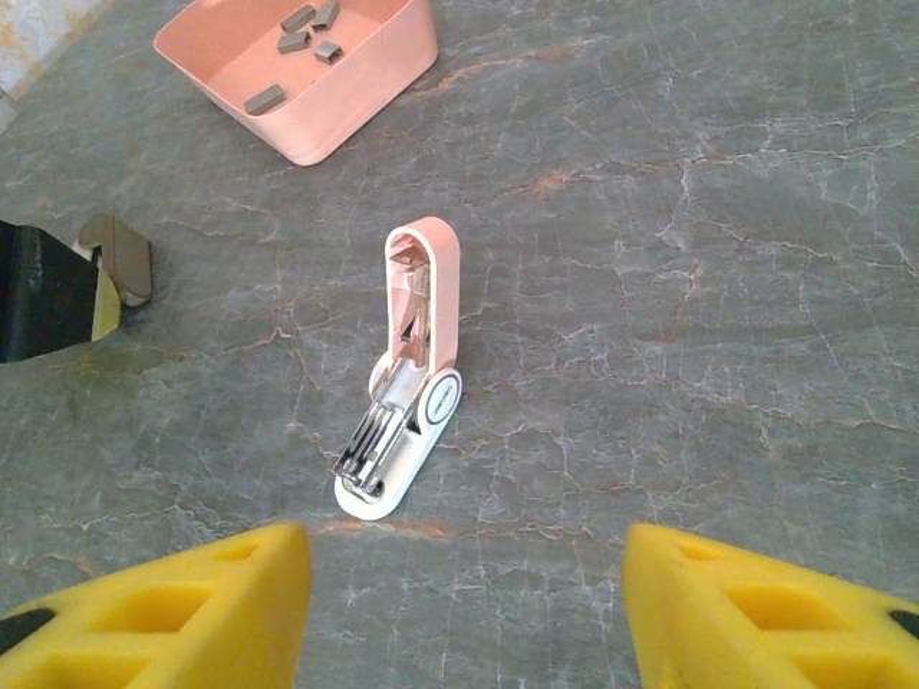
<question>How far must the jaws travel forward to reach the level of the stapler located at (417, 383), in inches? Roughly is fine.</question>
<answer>approximately 5 in</answer>
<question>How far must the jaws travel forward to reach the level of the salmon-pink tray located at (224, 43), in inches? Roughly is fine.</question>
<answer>approximately 16 in</answer>
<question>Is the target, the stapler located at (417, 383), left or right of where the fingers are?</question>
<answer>left</answer>
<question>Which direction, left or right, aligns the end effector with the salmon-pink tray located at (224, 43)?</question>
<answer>left</answer>
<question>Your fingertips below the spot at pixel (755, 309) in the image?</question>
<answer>yes</answer>
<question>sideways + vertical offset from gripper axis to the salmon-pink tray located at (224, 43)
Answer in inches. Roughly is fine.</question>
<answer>left 7 in, up 4 in</answer>
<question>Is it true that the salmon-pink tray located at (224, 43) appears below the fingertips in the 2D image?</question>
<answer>no</answer>
